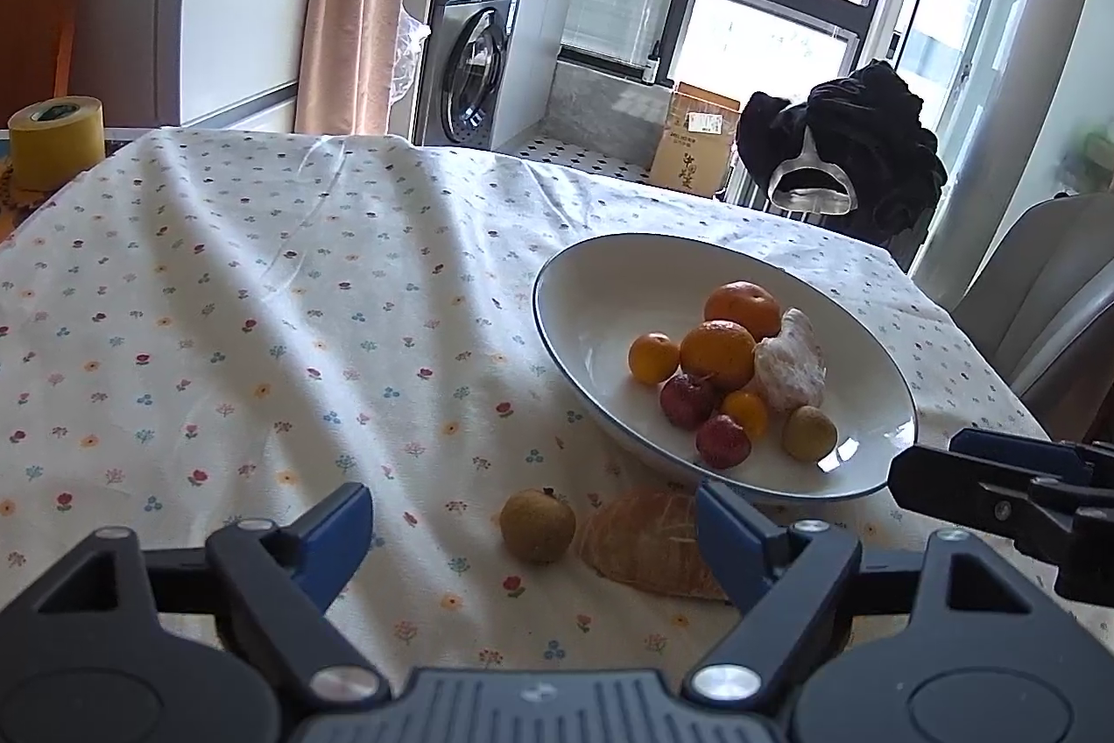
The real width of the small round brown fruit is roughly 1.1 in.
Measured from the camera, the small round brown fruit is 8.8 in away.
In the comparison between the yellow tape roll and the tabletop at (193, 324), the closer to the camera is the tabletop.
